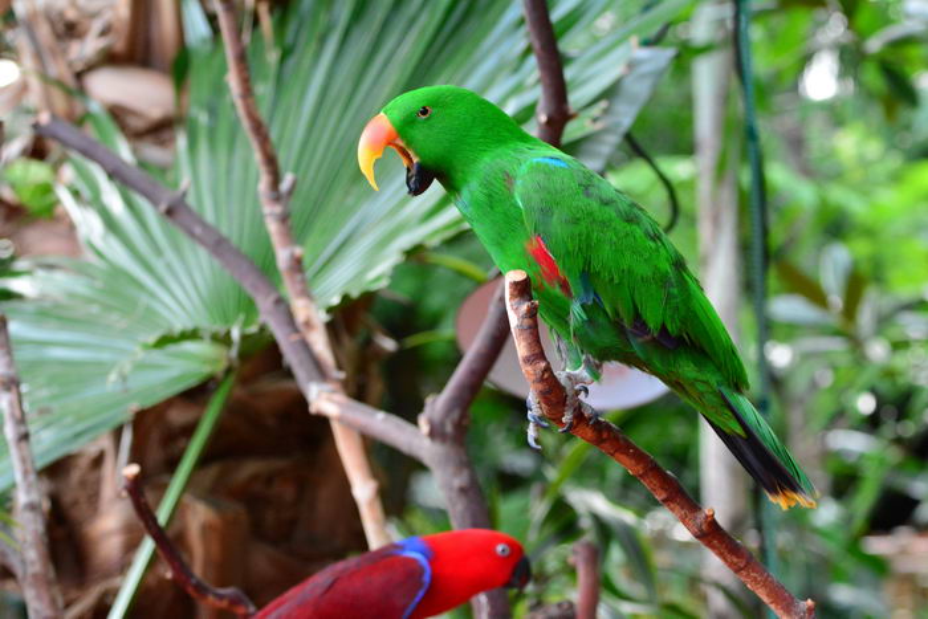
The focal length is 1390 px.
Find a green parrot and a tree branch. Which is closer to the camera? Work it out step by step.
Green parrot: at (585, 261), depth ≈ 83.7 cm
Tree branch: at (237, 271), depth ≈ 107.1 cm
Compare the depths: 83.7 < 107.1
Closer: green parrot
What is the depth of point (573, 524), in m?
1.396
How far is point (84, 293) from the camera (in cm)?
120.1
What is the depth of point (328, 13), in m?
1.261
